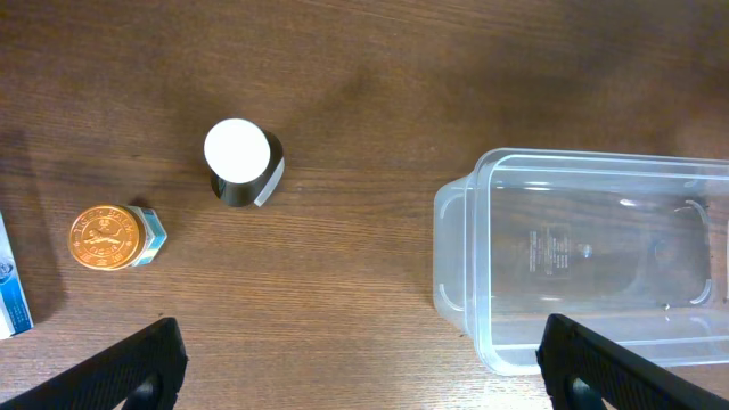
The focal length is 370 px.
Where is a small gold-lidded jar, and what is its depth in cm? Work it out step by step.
Location: (109, 238)
Edge pixels: (117, 205), (117, 269)
Size in pixels = 269 − 205 = 64 px
True size ≈ 3.8 cm
Distance = focal length × true size / size in pixels = 370 × 3.8 / 64 = 22.0 cm
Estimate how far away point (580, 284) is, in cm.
33.5
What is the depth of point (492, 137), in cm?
32.9
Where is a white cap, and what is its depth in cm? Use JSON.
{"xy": [240, 162], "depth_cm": 17.9}
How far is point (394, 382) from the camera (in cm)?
29.6
